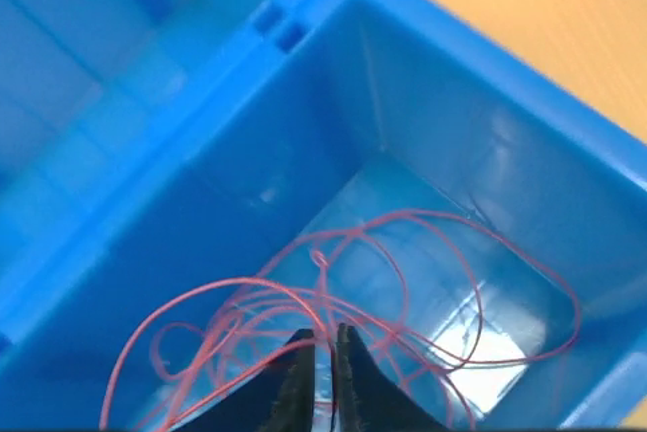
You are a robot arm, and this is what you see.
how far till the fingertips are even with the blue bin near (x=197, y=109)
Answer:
Approx. 6.6 centimetres
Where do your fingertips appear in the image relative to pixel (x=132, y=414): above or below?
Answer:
Above
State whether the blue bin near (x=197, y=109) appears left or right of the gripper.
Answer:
Left
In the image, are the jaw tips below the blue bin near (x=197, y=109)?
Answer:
Yes
